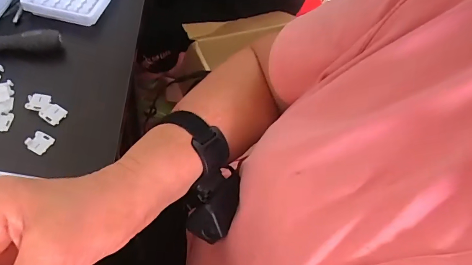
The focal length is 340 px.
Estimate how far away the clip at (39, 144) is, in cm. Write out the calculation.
Edges: (47, 133), (30, 151)
Physical span ~ 2.3 cm
Span in pixels = sqrt((47 - 30)**2 + (151 - 133)**2) = 25 px
Distance from the camera = focal length * physical span / span in pixels = 340 * 2.3 / 25 = 31.3 cm
